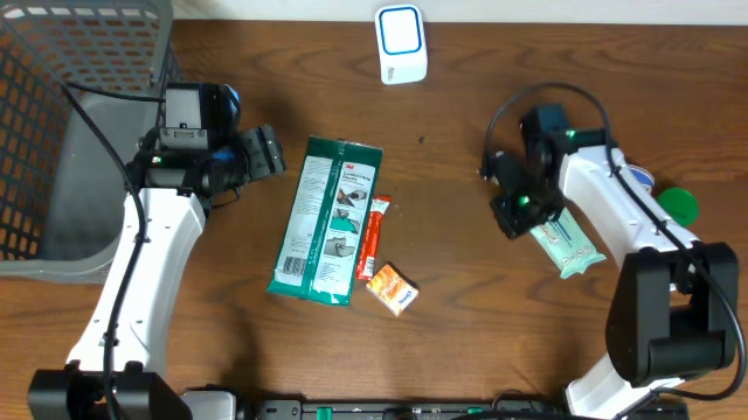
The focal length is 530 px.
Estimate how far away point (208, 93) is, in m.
0.59
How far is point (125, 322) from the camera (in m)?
0.43
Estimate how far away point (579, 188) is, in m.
0.59
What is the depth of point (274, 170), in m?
0.72
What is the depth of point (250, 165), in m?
0.70
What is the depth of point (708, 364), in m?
0.47
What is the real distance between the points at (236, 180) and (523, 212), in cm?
40.5
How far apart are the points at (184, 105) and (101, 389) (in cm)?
29.2
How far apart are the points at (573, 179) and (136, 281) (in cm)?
46.2
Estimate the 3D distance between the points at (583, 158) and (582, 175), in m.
0.02
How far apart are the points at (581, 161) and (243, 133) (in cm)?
41.4
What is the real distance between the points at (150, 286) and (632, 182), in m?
0.48
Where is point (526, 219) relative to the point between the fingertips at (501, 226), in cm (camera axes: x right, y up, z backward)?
1.2, 1.4, 10.1
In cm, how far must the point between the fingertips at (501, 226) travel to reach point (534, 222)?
10.3
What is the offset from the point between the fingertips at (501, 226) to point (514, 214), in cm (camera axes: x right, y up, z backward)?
-0.5, 2.2, 10.1
